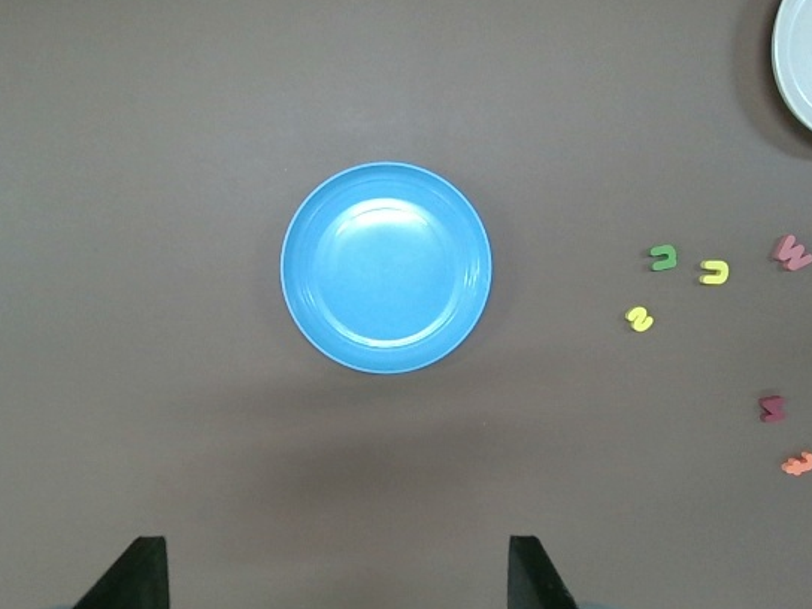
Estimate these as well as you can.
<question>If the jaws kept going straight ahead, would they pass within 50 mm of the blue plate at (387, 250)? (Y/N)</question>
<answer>N</answer>
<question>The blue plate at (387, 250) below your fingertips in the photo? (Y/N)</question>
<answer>N</answer>
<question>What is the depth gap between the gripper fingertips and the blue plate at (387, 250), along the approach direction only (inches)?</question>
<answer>roughly 15.9 in</answer>
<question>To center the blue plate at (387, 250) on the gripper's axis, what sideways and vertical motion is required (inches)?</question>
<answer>0.8 in right / 4.1 in up</answer>
